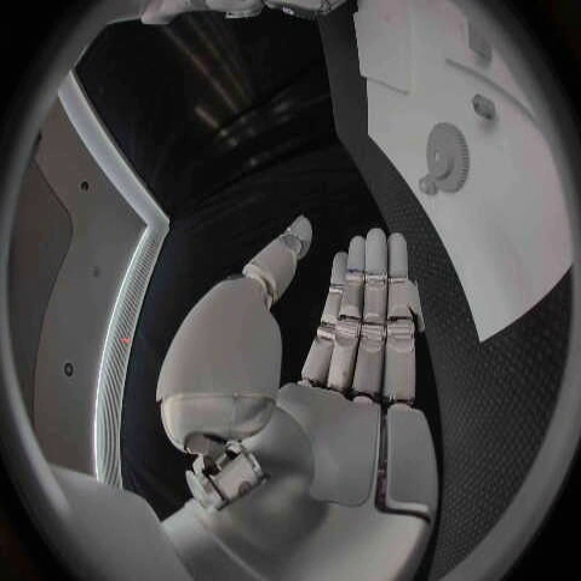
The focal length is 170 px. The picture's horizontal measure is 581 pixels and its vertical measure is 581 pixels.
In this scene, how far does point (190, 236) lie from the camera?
1.098 m

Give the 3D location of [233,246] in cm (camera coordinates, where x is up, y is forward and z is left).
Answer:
(20.1, 89.2, 34.6)

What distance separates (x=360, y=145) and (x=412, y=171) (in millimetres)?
266

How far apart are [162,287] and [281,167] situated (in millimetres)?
1151

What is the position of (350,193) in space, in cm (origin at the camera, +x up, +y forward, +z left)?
(40.5, 76.5, -30.0)

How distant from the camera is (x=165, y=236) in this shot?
1242mm

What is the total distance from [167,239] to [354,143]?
1612mm

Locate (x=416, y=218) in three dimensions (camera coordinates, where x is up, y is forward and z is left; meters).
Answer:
(0.091, 0.207, -0.199)

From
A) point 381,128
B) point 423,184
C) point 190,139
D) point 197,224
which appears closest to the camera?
point 423,184

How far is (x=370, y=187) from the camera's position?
0.387 metres

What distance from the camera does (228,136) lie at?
2.853ft

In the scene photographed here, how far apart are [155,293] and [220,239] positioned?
28.80 inches

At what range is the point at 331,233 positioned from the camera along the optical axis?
2.300ft

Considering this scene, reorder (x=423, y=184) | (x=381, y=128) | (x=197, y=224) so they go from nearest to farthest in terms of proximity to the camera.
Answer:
(x=423, y=184), (x=381, y=128), (x=197, y=224)

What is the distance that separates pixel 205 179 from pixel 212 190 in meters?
0.101

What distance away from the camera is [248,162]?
40.97 inches

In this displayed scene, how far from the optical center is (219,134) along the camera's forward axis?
33.44 inches

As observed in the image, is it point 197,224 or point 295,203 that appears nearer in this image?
point 295,203

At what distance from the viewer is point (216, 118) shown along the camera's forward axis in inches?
29.78

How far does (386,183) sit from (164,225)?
67.19 inches

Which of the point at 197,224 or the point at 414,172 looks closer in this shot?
the point at 414,172

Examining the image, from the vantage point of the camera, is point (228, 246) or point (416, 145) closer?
point (416, 145)

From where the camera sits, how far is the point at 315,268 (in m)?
0.666
